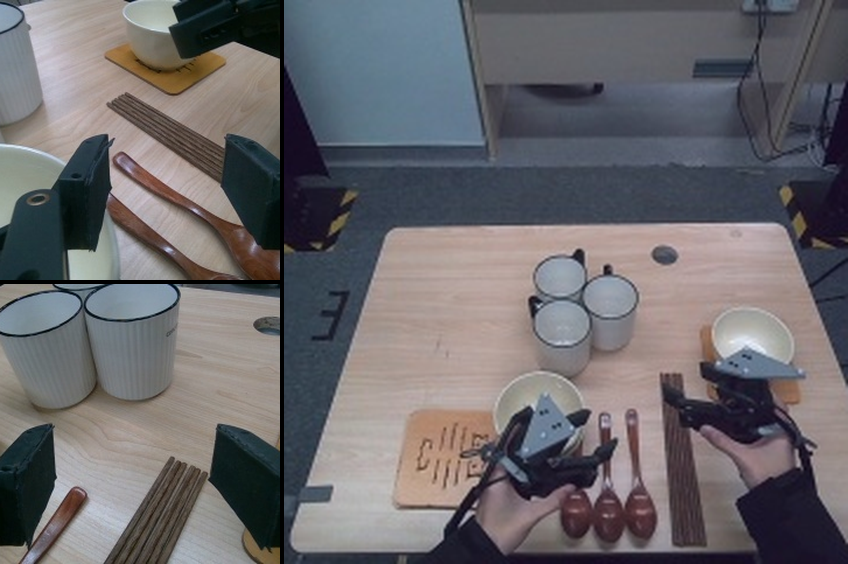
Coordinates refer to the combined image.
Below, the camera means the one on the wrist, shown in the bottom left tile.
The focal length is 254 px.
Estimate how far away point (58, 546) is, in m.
0.187
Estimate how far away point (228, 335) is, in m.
0.334
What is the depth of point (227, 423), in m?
0.242
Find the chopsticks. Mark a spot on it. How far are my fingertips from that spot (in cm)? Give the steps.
Where the fingertips would meet: at (131, 438), depth ≈ 11.2 cm
Chopsticks: at (162, 517), depth ≈ 18.8 cm
Forward = object depth - fingertip depth = 18.8 - 11.2 = 7.6 cm
Right of the fingertips ≈ 3.0 cm
Down from the fingertips ≈ 6.4 cm
Straight-line distance = √(forward² + right² + down²) = √(7.6² + 3.0² + 6.4²) = 10.4 cm
